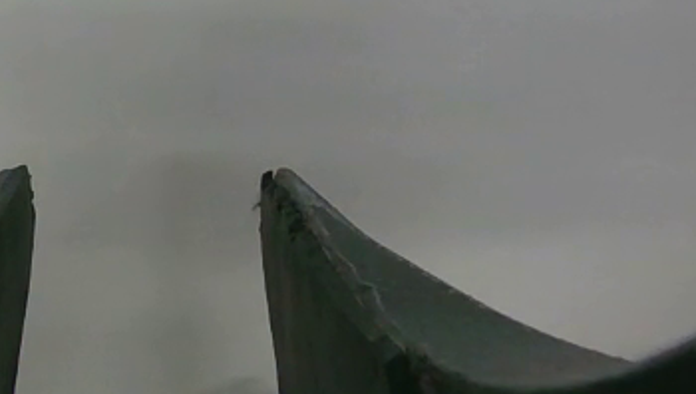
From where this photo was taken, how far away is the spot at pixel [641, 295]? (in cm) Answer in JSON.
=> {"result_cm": 28.9}
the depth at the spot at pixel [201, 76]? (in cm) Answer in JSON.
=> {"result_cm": 19.2}
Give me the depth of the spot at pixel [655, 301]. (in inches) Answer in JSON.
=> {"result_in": 11.6}
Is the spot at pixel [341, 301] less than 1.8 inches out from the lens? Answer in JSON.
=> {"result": false}
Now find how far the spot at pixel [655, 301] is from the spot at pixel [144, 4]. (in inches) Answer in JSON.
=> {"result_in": 7.5}
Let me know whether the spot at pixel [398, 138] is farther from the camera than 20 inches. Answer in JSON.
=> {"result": false}
